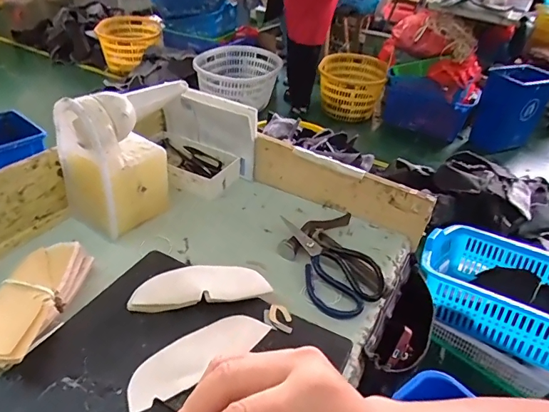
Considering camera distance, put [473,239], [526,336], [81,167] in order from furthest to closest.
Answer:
[473,239] → [526,336] → [81,167]

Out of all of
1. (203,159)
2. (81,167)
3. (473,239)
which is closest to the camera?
(81,167)

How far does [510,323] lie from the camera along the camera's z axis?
1.120m

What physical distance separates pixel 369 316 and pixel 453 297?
747 millimetres

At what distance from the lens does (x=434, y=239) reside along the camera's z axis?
135.9cm

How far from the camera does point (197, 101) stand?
74.4cm

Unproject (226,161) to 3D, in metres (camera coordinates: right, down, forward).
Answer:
(-0.093, -0.086, 0.808)

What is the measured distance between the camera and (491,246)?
140.2cm

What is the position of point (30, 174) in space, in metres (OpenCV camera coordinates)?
(-0.359, -0.047, 0.618)

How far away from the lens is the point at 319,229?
2.167 feet

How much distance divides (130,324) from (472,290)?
0.976m

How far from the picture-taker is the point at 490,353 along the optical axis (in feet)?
3.964

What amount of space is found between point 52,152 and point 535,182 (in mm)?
2091

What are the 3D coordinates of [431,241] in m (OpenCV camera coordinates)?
(0.510, 0.117, 1.370)

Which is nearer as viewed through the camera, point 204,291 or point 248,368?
point 248,368

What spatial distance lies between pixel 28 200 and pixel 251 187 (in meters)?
0.365

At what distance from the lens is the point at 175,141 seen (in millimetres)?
854

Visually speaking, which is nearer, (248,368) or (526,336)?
(248,368)

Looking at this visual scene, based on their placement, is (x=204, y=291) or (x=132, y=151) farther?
(x=132, y=151)

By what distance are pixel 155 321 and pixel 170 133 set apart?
461 millimetres

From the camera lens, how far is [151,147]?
2.142 feet

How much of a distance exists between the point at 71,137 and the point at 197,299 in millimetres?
306

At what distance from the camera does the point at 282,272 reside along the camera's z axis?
0.617 m
